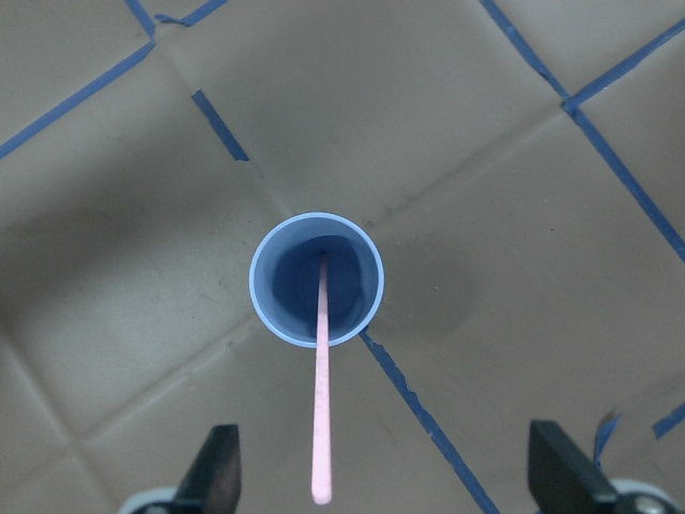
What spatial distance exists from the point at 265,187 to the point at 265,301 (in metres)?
0.126

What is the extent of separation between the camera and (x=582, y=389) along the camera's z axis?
0.379m

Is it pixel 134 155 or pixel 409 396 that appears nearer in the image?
pixel 409 396

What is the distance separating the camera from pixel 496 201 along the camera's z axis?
39.6 centimetres

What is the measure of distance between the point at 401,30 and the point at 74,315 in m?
0.357

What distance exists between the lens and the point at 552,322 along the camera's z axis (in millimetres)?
385

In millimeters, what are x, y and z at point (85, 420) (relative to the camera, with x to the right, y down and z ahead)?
(-210, 133, 393)

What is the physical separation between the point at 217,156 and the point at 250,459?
0.801 ft

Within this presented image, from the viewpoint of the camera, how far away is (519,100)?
403mm

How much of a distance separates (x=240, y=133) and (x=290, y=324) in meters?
0.176

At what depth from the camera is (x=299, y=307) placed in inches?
15.20

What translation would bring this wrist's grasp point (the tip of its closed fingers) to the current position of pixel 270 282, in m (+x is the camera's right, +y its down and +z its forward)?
(-0.064, -0.041, 0.177)

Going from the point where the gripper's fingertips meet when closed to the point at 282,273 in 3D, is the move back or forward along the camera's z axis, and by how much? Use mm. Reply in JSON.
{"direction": "forward", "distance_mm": 203}

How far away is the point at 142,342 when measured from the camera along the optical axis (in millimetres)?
397

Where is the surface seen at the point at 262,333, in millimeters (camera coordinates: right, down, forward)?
(-69, 64, 394)

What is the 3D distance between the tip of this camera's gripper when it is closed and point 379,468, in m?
0.245

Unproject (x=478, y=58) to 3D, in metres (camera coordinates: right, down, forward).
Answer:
(0.107, -0.161, 0.408)

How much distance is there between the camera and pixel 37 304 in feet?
1.325

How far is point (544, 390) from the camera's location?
0.381 meters

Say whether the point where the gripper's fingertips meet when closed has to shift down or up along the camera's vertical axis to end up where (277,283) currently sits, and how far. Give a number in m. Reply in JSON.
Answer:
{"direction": "up", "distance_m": 0.039}

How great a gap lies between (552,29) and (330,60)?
0.609ft

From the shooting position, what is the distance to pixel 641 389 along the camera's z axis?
1.239 feet

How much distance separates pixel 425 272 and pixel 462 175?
0.085 meters

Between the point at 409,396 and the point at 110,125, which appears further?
the point at 110,125
